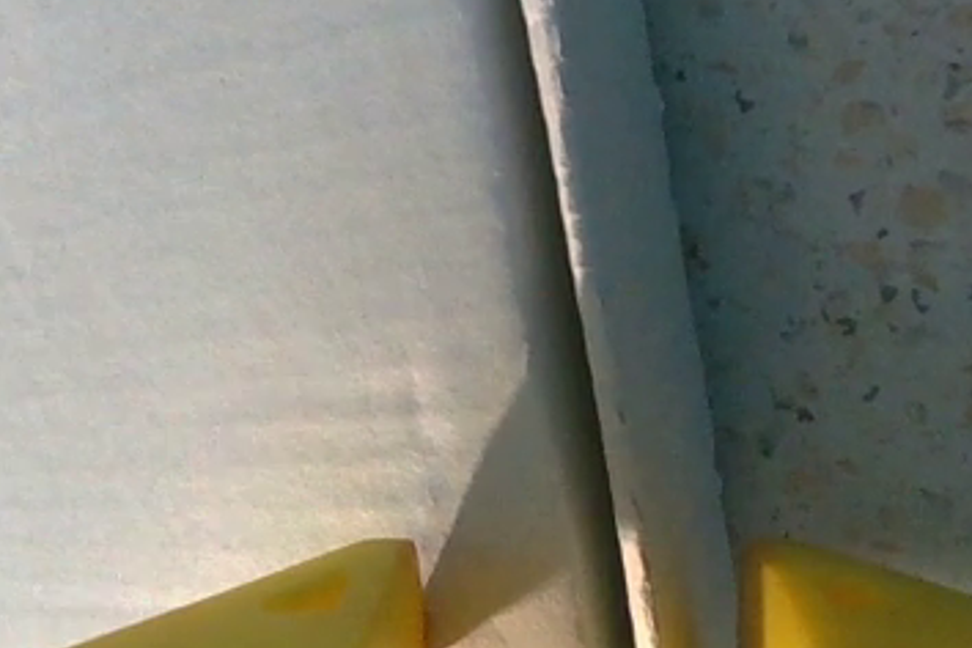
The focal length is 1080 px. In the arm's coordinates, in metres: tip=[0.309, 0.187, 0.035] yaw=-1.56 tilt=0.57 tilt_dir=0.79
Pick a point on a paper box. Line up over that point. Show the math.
Paper box: at (179, 221)
Spot straight below the gripper: (580, 597)
Error right in the picture ~ -0.039 m
Error up in the picture ~ 0.032 m
Picture right, in the arm's axes = (cos(yaw), sin(yaw)) = (cos(-1.56), sin(-1.56)) = (0.011, -1.000)
Picture up, in the arm's axes = (-sin(yaw), cos(yaw)) = (1.000, 0.011)
Move = error right * picture right + error up * picture up = -0.039 * (0.011, -1.000) + 0.032 * (1.000, 0.011) = (0.032, 0.039) m
New position = tip + move = (0.309, 0.187) + (0.032, 0.039) = (0.341, 0.226) m
Length of the move = sqrt(0.032**2 + 0.039**2) = 0.050 m
Already lined up (within 0.02 m)? 0.050 >= 0.02, so no
